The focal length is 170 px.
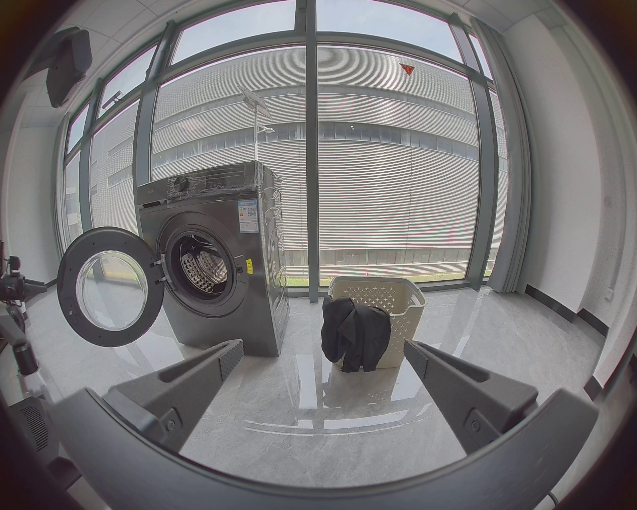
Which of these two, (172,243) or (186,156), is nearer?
(172,243)

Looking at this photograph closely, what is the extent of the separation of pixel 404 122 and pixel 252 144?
3.570 feet

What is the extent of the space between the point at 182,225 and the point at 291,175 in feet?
2.48

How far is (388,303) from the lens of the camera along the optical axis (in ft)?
2.66

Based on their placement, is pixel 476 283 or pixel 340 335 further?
pixel 476 283

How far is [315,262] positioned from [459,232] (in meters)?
1.27

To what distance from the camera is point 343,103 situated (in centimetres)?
93.2

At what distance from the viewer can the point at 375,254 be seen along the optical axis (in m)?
1.28

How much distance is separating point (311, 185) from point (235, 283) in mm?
698

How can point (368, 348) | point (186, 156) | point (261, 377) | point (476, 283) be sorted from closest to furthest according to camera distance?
1. point (368, 348)
2. point (261, 377)
3. point (186, 156)
4. point (476, 283)

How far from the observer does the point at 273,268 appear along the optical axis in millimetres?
705

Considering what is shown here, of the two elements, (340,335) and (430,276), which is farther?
(430,276)

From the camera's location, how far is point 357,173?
1.09m

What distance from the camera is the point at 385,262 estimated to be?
130.5cm

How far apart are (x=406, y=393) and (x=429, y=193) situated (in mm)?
1280

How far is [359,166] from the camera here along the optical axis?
107.7 cm

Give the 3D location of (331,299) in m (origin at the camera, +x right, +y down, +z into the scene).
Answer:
(0.047, 0.158, 0.600)

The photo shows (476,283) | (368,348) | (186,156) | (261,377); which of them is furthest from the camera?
(476,283)

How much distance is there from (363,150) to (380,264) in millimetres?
849

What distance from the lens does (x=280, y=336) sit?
766 mm

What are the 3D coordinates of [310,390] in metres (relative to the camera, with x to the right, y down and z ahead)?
(-0.032, 0.543, 0.579)

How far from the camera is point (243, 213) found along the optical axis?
533 millimetres

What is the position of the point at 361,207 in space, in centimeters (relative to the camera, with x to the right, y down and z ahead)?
(29.8, -33.3, 116.2)
